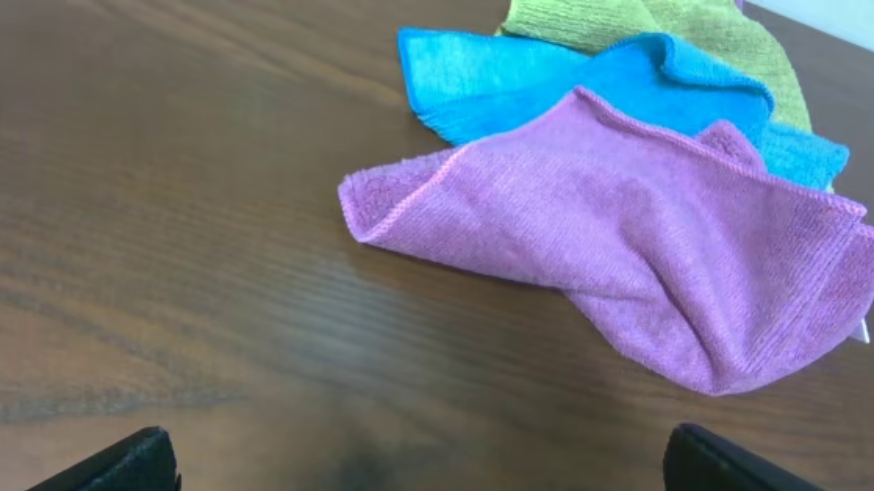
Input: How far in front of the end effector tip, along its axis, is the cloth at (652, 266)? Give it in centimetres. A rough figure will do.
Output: 15 cm
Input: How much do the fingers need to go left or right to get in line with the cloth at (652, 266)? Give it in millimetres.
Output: Right by 111 mm
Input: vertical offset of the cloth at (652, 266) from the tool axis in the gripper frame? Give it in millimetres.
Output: Down by 21 mm
